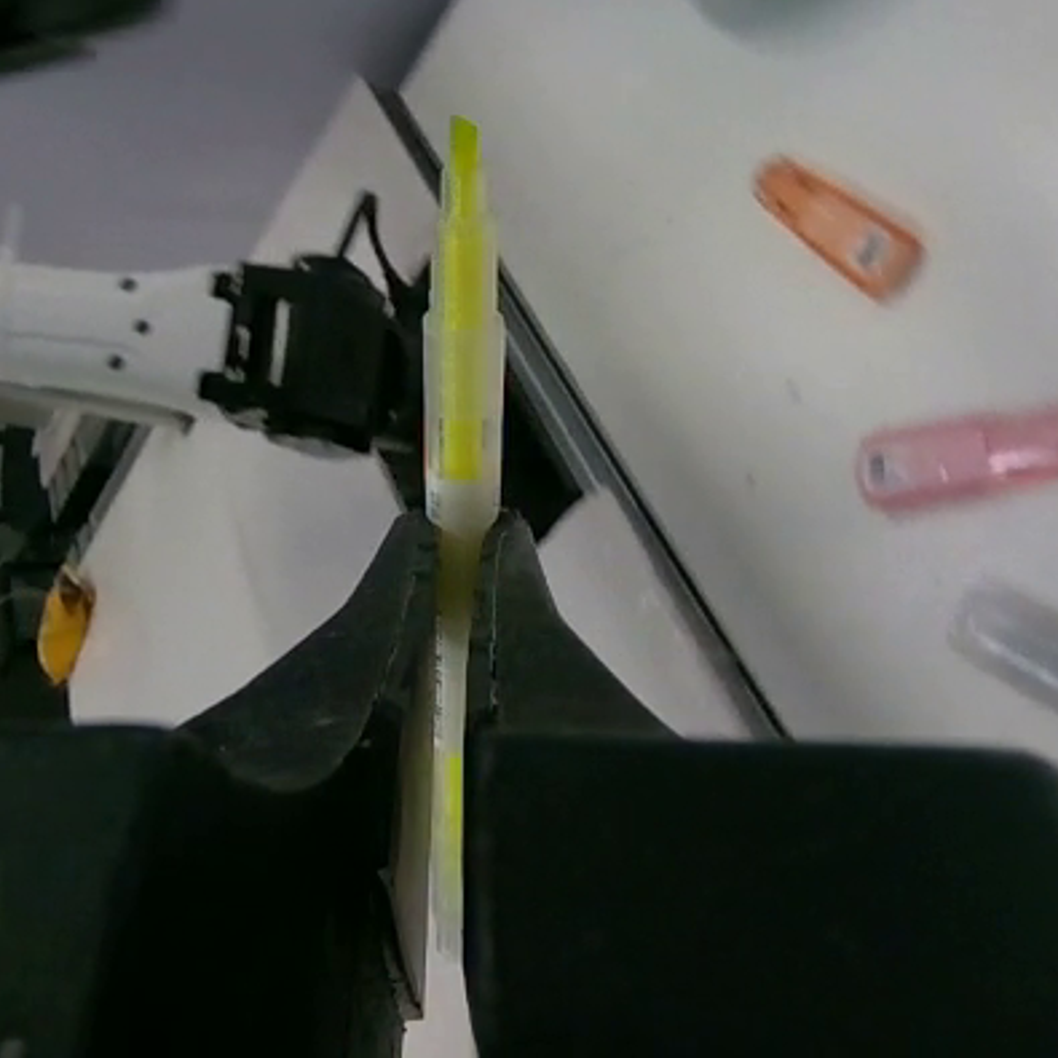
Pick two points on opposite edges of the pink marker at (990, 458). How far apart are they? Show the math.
True span ≈ 2.6 cm
Endpoints: (983, 413), (996, 490)
Span in the image = √((996 - 983)² + (490 - 413)²) = 78 px
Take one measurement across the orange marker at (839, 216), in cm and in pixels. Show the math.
True span ≈ 2.5 cm
Endpoints: (817, 250), (854, 195)
Span in the image = √((854 - 817)² + (250 - 195)²) = 66 px
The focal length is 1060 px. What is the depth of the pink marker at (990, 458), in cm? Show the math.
Distance = focal length · true span / span in the image = 1060 · 2.6 / 78 = 35.3 cm
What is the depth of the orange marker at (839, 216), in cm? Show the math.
Distance = focal length · true span / span in the image = 1060 · 2.5 / 66 = 40.2 cm
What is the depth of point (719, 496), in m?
0.439
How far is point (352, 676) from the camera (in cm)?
8.8
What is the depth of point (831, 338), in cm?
41.3
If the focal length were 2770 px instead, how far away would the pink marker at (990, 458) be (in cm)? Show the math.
Distance = focal length · true span / span in the image = 2770 · 2.6 / 78 = 92.3 cm
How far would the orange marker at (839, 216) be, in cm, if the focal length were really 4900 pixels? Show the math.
Distance = focal length · true span / span in the image = 4900 · 2.5 / 66 = 185.6 cm
